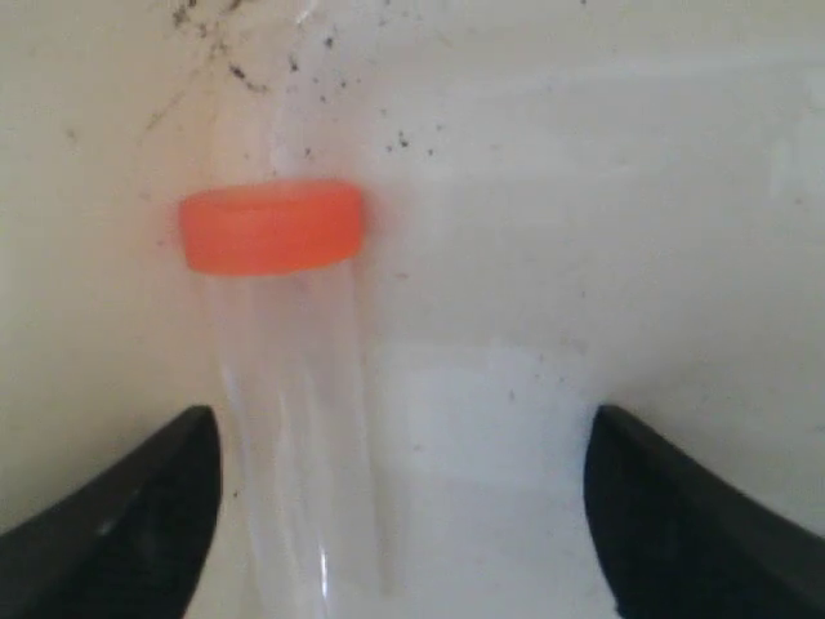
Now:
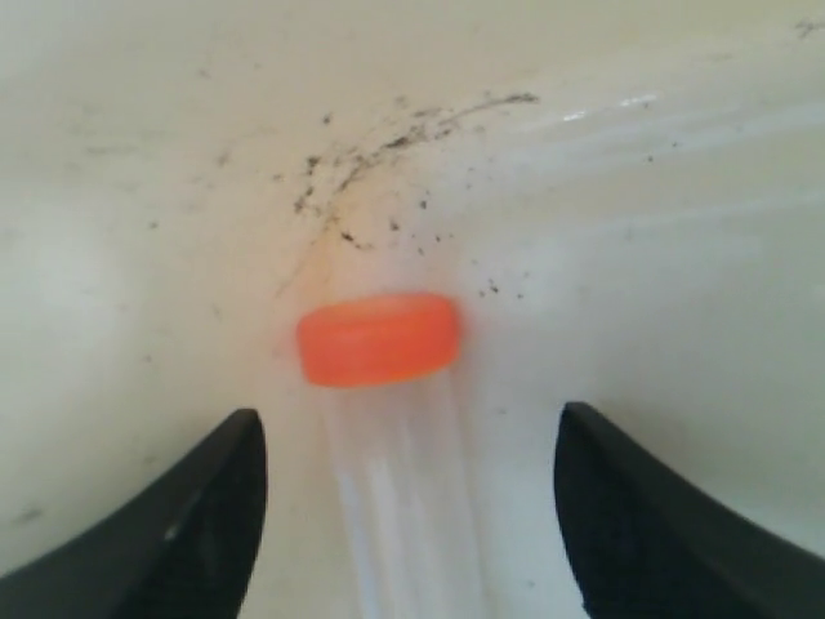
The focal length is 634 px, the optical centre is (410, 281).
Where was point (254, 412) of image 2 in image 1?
on the gripper
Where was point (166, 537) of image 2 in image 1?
on the gripper
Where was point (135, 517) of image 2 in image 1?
on the gripper
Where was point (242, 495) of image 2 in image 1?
on the gripper
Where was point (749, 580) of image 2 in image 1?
on the gripper
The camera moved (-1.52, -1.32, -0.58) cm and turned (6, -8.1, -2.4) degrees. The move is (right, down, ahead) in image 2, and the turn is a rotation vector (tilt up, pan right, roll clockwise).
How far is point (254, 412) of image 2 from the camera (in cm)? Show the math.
In image 1: it moves with the camera, so can't triangulate
Estimated depth ≈ 11.1 cm
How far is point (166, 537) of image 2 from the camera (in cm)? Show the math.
In image 1: it moves with the camera, so can't triangulate
Estimated depth ≈ 7.5 cm
